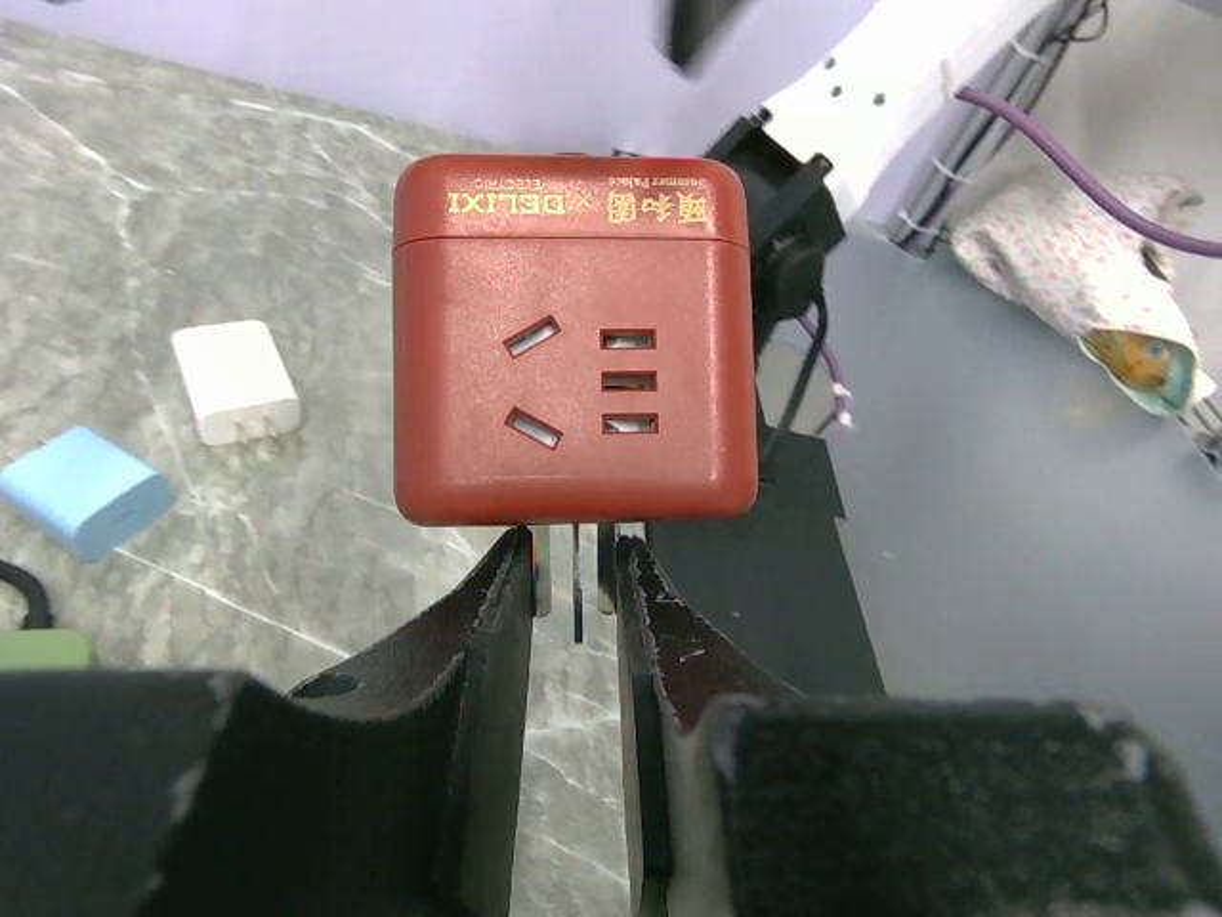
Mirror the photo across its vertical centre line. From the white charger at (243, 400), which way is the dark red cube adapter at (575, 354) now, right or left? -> left
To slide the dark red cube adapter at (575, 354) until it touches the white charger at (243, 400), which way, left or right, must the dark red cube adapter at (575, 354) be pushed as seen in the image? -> left
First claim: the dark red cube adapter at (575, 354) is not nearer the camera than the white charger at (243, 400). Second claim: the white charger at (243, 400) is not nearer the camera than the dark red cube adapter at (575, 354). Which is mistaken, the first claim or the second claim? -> the first claim
